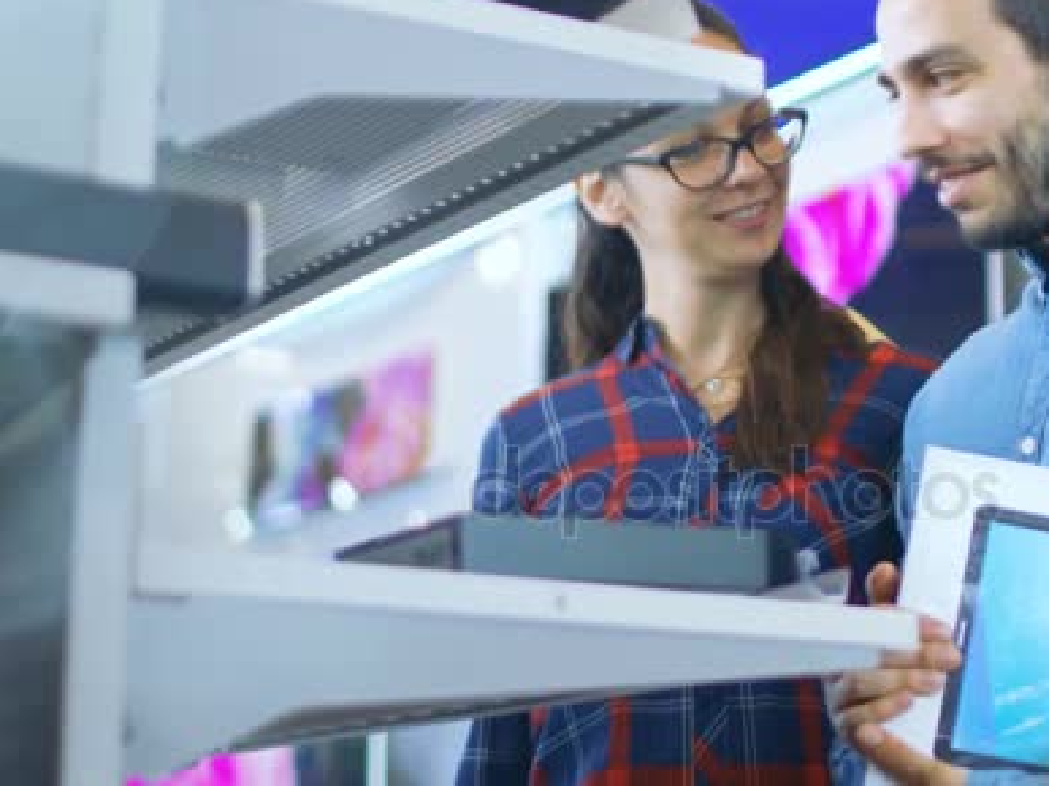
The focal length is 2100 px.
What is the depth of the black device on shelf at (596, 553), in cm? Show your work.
Opposite edges: (346, 547), (801, 573)
True size ≈ 22.4 cm
Size in pixels = √((801 - 346)² + (573 - 547)²) = 456 px
Depth = focal length × true size / size in pixels = 2100 × 22.4 / 456 = 103.2 cm
